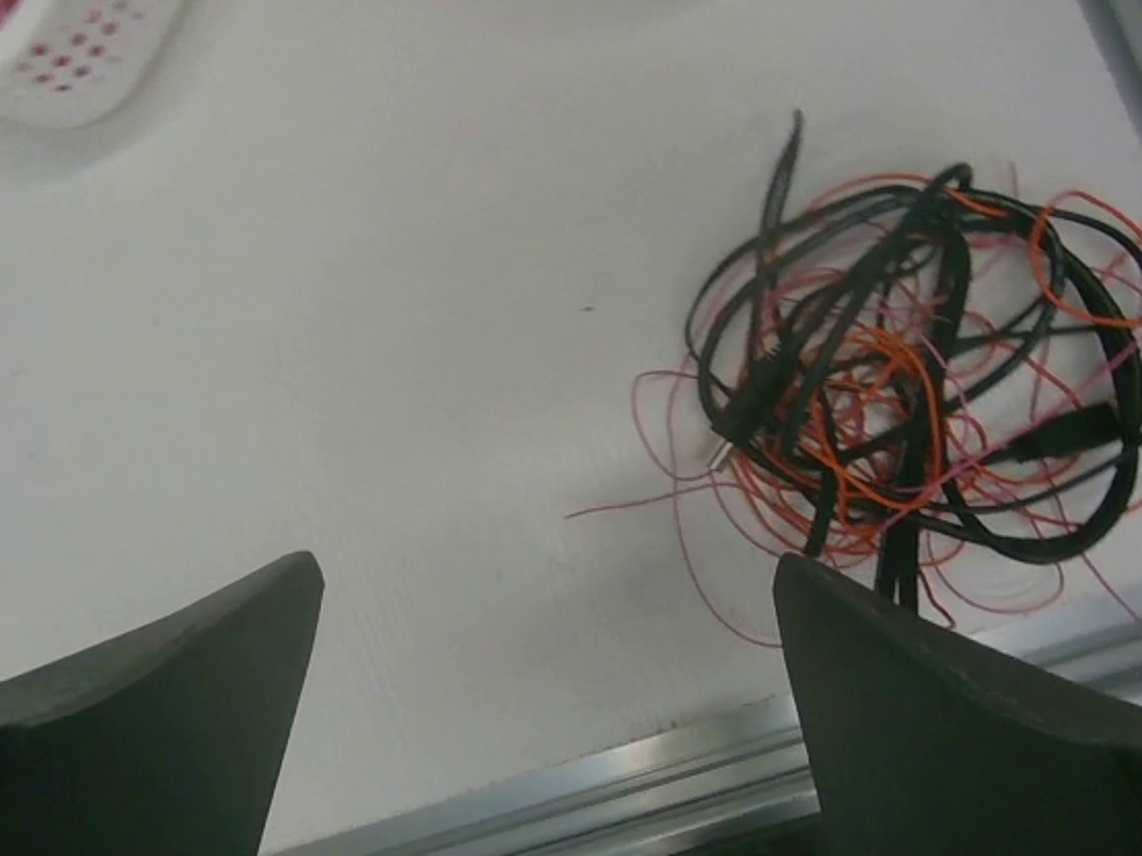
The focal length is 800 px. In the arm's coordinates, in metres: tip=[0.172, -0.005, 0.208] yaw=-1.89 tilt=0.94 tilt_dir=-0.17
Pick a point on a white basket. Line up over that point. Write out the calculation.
White basket: at (81, 36)
Where the gripper would land: (640, 527)
Gap right in the picture ≈ -0.228 m
Gap up in the picture ≈ 0.209 m
Picture right, in the arm's axes = (cos(yaw), sin(yaw)) = (cos(-1.89), sin(-1.89)) = (-0.314, -0.949)
Picture up, in the arm's axes = (-sin(yaw), cos(yaw)) = (0.949, -0.314)
Move = gap right * picture right + gap up * picture up = -0.228 * (-0.314, -0.949) + 0.209 * (0.949, -0.314) = (0.270, 0.151) m
Goal = tip + move = (0.172, -0.005) + (0.270, 0.151) = (0.442, 0.146) m
Length of the move = sqrt(0.270^2 + 0.151^2) = 0.309 m
Lined up before moving (within 0.02 m)? 0.309 >= 0.02, so no
